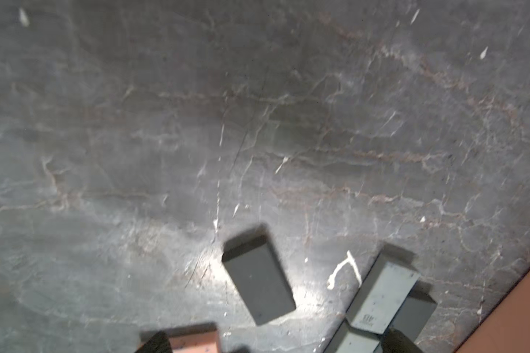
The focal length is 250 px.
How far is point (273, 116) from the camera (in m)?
0.11
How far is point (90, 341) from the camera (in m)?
0.14
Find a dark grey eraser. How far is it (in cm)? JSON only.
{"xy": [250, 262], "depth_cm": 12.2}
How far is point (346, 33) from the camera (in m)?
0.10
